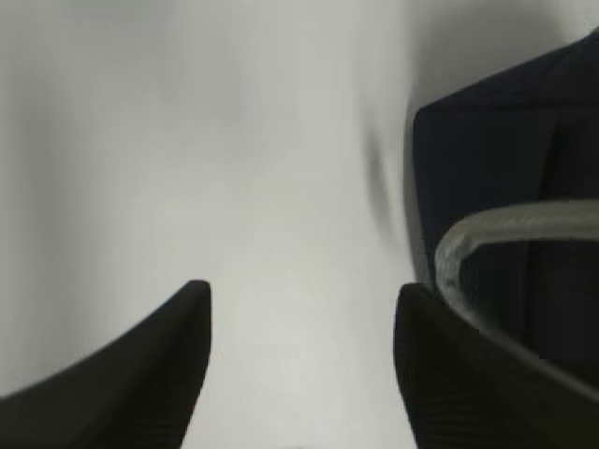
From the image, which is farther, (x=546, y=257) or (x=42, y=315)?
(x=42, y=315)

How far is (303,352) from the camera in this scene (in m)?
0.359

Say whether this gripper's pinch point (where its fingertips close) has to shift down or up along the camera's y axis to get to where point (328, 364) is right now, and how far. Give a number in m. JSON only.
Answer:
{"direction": "down", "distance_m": 0.087}

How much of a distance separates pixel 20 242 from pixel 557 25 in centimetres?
43.5

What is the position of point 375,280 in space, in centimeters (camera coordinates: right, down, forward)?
(6.0, 5.6, 36.1)

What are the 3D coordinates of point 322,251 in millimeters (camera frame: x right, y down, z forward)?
(18, 32, 353)

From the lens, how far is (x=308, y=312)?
1.168 ft

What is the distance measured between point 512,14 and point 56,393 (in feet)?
1.316

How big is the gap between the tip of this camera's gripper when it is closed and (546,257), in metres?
0.170

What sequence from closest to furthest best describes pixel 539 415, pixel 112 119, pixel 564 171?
pixel 539 415
pixel 564 171
pixel 112 119

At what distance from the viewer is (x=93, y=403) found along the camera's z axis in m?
0.063

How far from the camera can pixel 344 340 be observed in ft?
1.190

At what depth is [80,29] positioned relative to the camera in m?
0.317

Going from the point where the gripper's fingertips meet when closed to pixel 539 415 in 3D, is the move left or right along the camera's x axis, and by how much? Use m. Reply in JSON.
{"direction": "right", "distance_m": 0.030}

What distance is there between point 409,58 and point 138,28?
198mm

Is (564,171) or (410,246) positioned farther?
(410,246)

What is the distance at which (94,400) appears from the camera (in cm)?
6.4

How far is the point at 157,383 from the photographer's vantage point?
79mm

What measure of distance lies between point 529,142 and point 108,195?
0.269 meters

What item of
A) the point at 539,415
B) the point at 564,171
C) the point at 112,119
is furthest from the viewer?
the point at 112,119

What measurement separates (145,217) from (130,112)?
75 mm

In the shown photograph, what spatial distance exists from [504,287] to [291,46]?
0.716ft

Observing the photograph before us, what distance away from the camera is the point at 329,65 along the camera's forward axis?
342 mm

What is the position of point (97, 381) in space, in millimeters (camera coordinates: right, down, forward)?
(-30, 26, 70)

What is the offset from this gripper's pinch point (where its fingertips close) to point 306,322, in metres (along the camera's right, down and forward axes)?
(0.003, 0.052, 0.237)

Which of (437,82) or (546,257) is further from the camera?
(437,82)

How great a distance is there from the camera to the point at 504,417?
0.212ft
